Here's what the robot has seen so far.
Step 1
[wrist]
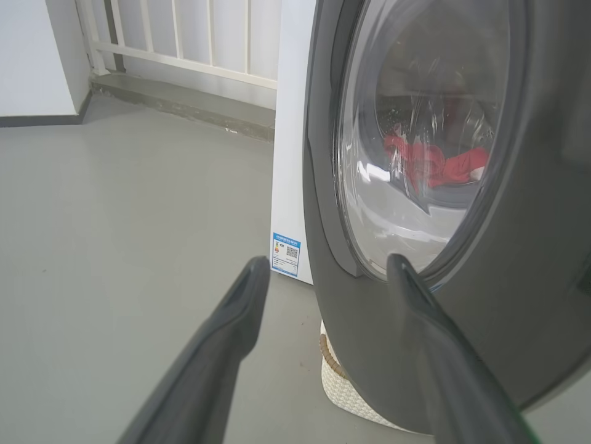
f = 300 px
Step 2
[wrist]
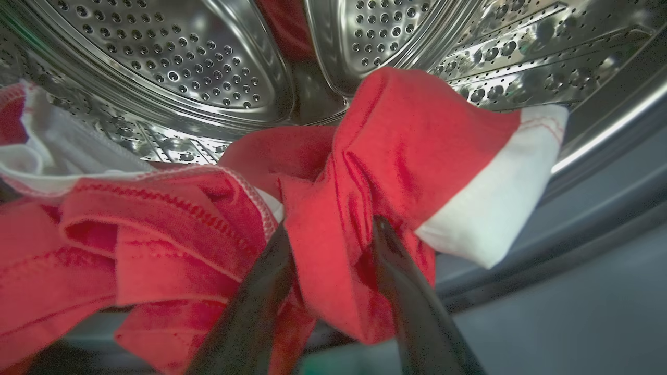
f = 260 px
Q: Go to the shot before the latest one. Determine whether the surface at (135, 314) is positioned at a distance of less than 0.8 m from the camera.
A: yes
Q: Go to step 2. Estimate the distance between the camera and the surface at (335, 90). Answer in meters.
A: 0.31
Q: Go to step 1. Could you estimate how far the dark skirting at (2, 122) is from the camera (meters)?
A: 1.37
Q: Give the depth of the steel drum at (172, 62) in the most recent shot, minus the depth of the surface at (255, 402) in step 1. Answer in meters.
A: -0.23
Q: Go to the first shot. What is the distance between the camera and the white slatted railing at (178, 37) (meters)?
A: 1.53
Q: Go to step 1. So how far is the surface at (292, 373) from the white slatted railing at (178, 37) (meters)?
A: 1.62
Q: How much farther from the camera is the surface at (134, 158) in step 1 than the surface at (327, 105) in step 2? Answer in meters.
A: 0.90
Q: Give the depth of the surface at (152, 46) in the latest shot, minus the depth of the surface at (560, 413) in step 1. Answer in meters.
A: -0.23
